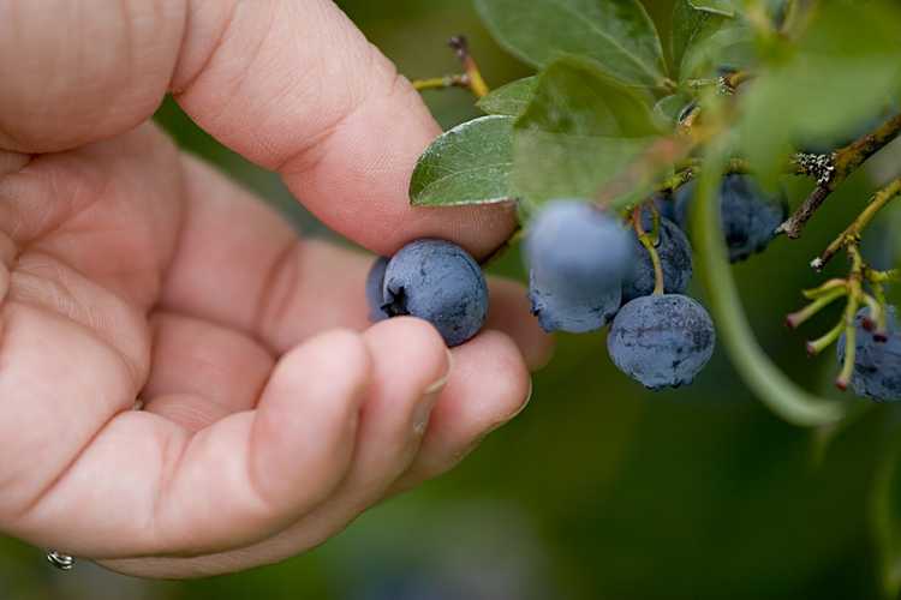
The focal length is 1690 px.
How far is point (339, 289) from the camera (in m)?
0.310
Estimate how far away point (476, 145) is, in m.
0.226
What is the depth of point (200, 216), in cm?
31.8
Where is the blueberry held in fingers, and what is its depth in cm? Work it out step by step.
Location: (436, 288)
Endpoints: (392, 258), (484, 319)
Size in the image = √((484 − 392)² + (319 − 258)²) = 110 px
Real size ≈ 1.6 cm
Depth = focal length × real size ÷ size in the image = 1690 × 1.6 ÷ 110 = 24.6 cm
